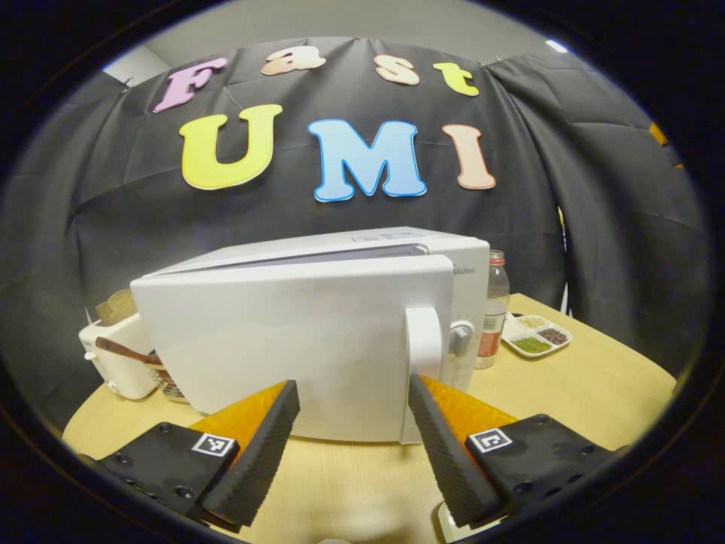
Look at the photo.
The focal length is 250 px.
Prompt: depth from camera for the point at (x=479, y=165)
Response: 76.5 centimeters

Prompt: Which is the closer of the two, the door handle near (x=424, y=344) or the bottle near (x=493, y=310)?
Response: the door handle

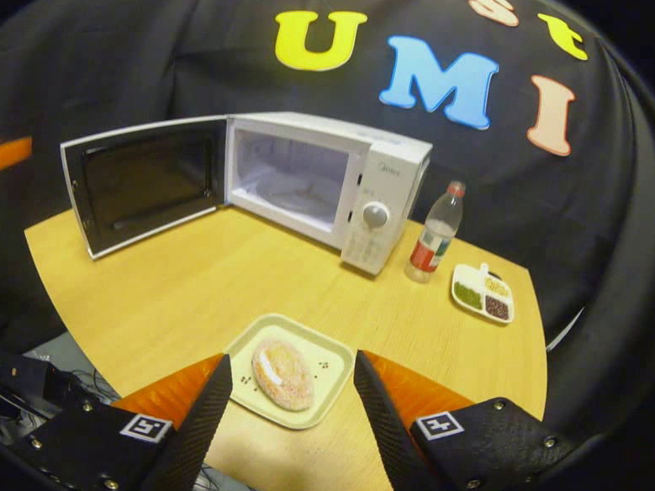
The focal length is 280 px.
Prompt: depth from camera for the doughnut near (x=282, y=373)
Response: 26.6 centimeters

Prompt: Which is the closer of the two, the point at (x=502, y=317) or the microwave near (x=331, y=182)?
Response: the point at (x=502, y=317)

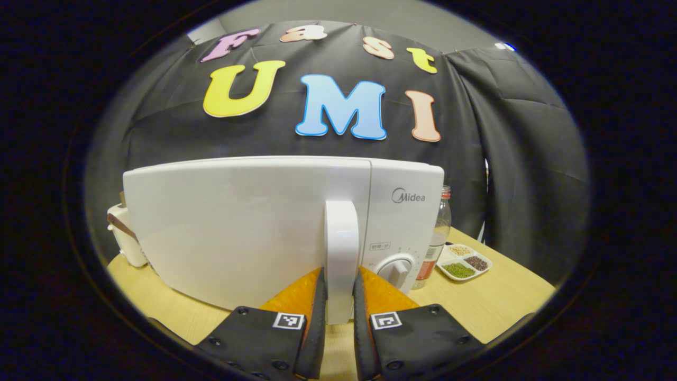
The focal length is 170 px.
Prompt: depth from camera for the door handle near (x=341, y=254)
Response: 10.5 centimeters

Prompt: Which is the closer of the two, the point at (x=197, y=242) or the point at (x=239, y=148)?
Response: the point at (x=197, y=242)

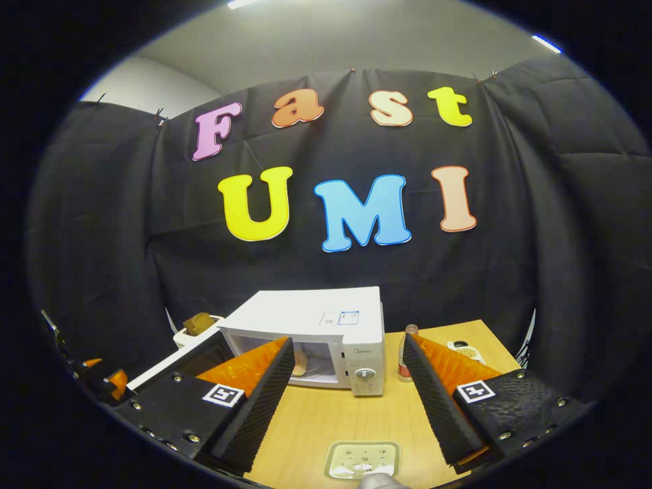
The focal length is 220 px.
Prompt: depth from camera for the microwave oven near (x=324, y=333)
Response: 43.4 centimeters

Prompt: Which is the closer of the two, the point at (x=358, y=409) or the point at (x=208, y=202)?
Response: the point at (x=358, y=409)

